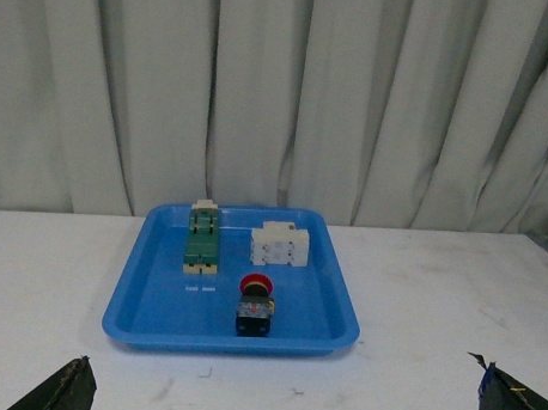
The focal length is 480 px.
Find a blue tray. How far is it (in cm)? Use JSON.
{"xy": [154, 316], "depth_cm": 54.1}
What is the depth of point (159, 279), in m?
0.61
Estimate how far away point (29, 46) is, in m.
0.60
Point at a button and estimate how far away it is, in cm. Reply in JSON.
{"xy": [255, 305], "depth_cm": 50.6}
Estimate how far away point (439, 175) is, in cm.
68.1
